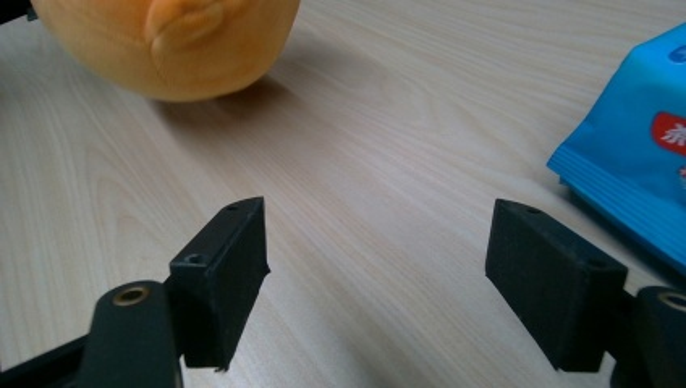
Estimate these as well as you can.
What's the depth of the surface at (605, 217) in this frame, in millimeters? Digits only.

138

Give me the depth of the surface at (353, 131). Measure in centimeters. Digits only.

20.8

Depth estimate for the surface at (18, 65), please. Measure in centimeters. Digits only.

35.1

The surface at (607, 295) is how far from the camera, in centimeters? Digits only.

6.3

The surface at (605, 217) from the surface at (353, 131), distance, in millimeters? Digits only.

129

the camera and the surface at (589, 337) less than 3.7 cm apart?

No.

